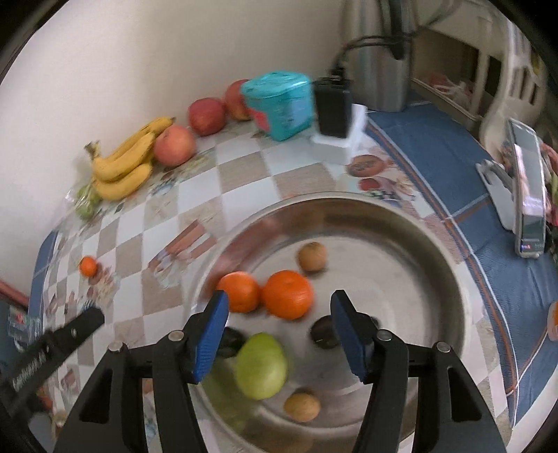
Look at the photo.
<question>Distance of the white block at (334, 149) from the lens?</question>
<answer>9.1in</answer>
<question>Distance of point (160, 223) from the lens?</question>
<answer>10.6in</answer>
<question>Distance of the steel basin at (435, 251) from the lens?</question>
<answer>5.6in</answer>
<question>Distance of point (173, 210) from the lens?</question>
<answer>10.7in</answer>
